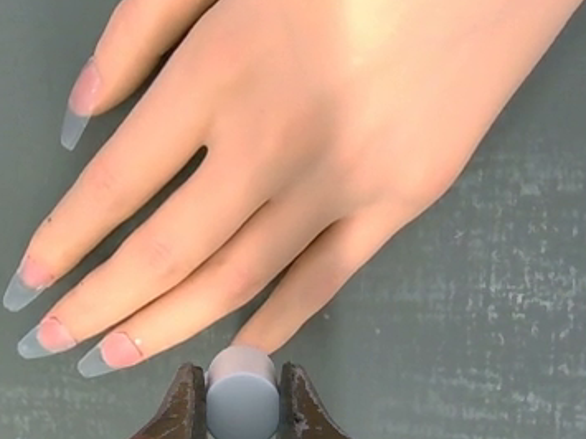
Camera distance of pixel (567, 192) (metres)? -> approximately 0.169 m
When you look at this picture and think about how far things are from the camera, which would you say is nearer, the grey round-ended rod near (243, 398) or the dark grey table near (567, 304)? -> the grey round-ended rod
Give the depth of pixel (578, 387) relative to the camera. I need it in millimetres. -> approximately 173 mm
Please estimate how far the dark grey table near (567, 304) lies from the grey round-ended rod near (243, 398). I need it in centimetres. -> approximately 9.6 cm
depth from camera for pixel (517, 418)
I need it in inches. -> approximately 6.9 in
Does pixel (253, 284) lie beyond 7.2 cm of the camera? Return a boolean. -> true
